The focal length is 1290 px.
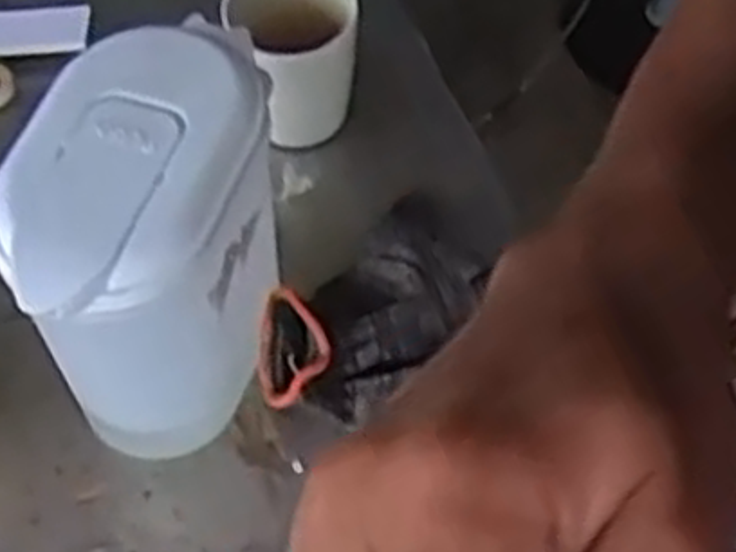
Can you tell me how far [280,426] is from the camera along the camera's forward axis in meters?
0.67

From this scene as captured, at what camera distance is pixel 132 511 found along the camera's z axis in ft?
2.15

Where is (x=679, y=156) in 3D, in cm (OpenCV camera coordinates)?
(7.4, -2.9, 30.6)

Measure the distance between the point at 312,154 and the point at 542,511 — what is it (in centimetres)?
57.2

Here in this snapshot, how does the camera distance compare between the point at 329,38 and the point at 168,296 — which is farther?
the point at 329,38

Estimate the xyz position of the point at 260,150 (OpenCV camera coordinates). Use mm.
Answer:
(-48, -56, 568)

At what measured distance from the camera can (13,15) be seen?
0.81 meters

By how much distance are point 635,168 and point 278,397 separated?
366mm

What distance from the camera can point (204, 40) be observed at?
568mm

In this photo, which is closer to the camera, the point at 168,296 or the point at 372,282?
the point at 168,296

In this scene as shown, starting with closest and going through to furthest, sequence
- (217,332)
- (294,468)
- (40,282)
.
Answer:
1. (40,282)
2. (217,332)
3. (294,468)

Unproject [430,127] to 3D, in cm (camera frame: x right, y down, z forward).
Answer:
(3.9, -9.4, 81.5)

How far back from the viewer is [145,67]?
555mm

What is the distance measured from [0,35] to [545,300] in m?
0.63

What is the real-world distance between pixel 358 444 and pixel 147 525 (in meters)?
0.46

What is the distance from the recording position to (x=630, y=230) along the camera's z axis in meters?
0.28

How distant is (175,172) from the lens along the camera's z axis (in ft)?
1.74

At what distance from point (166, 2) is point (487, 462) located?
74.8cm

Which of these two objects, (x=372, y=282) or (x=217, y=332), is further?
(x=372, y=282)

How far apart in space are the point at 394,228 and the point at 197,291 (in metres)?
0.18

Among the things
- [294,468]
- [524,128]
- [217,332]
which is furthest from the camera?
[524,128]

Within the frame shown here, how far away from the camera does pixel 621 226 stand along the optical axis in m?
0.28

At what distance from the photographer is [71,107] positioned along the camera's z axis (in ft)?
1.79
